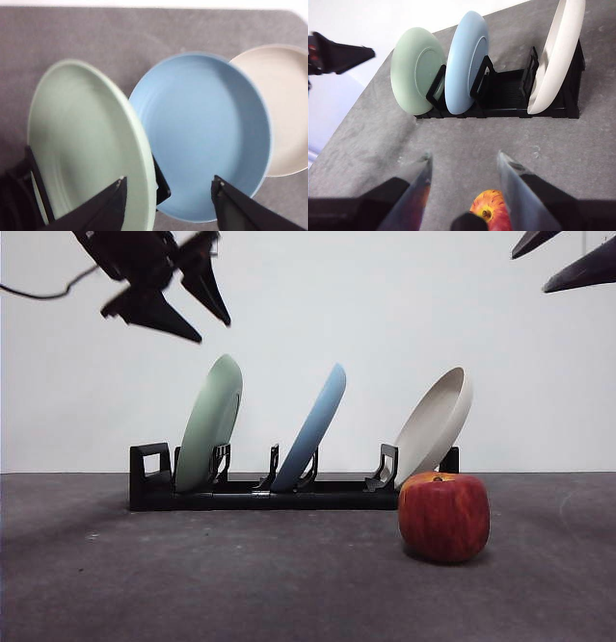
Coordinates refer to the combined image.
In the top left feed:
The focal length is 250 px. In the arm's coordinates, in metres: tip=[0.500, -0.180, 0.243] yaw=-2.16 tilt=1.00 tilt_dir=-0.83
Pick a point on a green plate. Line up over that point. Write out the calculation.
Green plate: pixel (82, 150)
Going straight down, the gripper lands at: (145, 212)
Offset right in the image ≈ -0.050 m
Offset up in the image ≈ 0.077 m
Image right, in the arm's axes = (cos(yaw), sin(yaw)) = (cos(-2.16), sin(-2.16)) = (-0.556, -0.831)
Image up, in the arm's axes = (-sin(yaw), cos(yaw)) = (0.831, -0.556)
Move = offset right × image right + offset up × image up = -0.050 × (-0.556, -0.831) + 0.077 × (0.831, -0.556) = (0.092, -0.001) m
Goal = tip + move = (0.500, -0.180) + (0.092, -0.001) = (0.592, -0.181) m
Distance to move = √(0.092² + (-0.001)²) = 0.092 m
Lined up before the move (within 0.02 m)? 0.092 ≥ 0.02, so no
